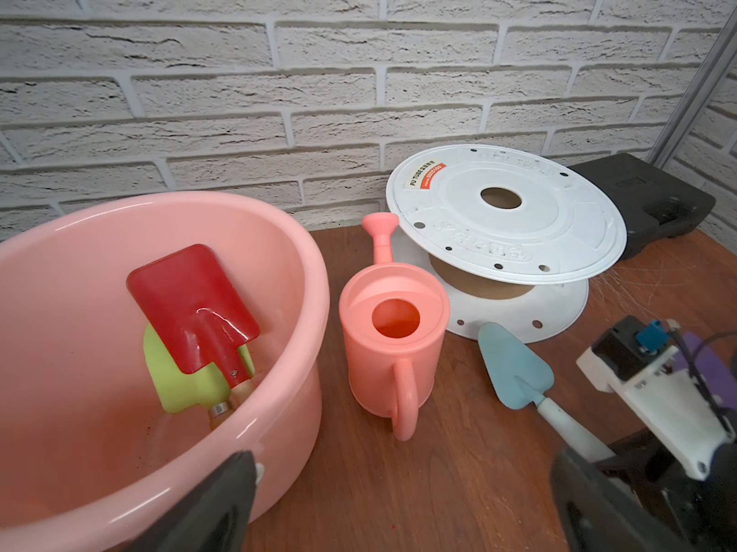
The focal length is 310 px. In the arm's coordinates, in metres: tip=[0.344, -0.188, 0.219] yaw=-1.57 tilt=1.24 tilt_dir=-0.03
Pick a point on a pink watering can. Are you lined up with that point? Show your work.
Pink watering can: pixel (389, 343)
Going straight down, the gripper lands at: (382, 548)
Error right in the picture ~ -0.004 m
Error up in the picture ~ 0.105 m
Picture right, in the arm's axes = (cos(yaw), sin(yaw)) = (cos(-1.57), sin(-1.57)) = (0.001, -1.000)
Picture up, in the arm's axes = (-sin(yaw), cos(yaw)) = (1.000, 0.001)
Move = error right * picture right + error up * picture up = -0.004 * (0.001, -1.000) + 0.105 * (1.000, 0.001) = (0.105, 0.004) m
New position = tip + move = (0.344, -0.188) + (0.105, 0.004) = (0.449, -0.184) m
Distance to move = sqrt(0.105**2 + 0.004**2) = 0.105 m
Lined up (within 0.02 m)? 0.105 >= 0.02, so no
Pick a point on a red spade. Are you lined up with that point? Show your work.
Red spade: pixel (193, 307)
Going straight down, the gripper lands at: (382, 548)
Error right in the picture ~ -0.163 m
Error up in the picture ~ 0.131 m
Picture right, in the arm's axes = (cos(yaw), sin(yaw)) = (cos(-1.57), sin(-1.57)) = (0.001, -1.000)
Picture up, in the arm's axes = (-sin(yaw), cos(yaw)) = (1.000, 0.001)
Move = error right * picture right + error up * picture up = -0.163 * (0.001, -1.000) + 0.131 * (1.000, 0.001) = (0.131, 0.163) m
New position = tip + move = (0.344, -0.188) + (0.131, 0.163) = (0.475, -0.025) m
Distance to move = sqrt(0.131**2 + 0.163**2) = 0.209 m
Lined up (within 0.02 m)? 0.209 >= 0.02, so no
